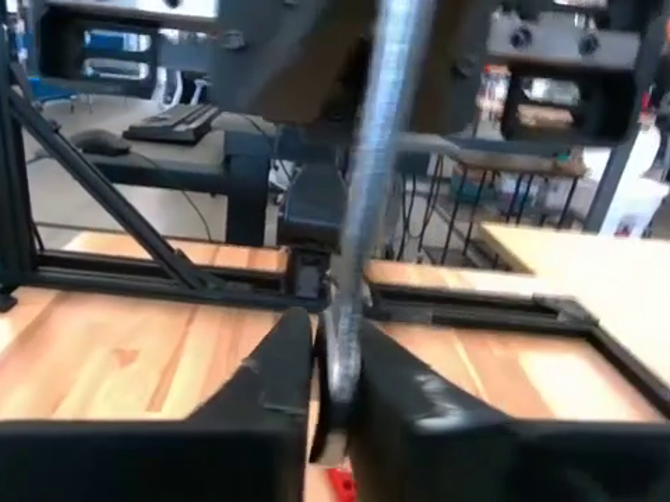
In the plane normal to the approach direction, the tool must move to align with the thin silver shaft at (402, 53) by 0.8 cm to the right and 6.0 cm up.
The depth of the thin silver shaft at (402, 53) is 6.6 cm.
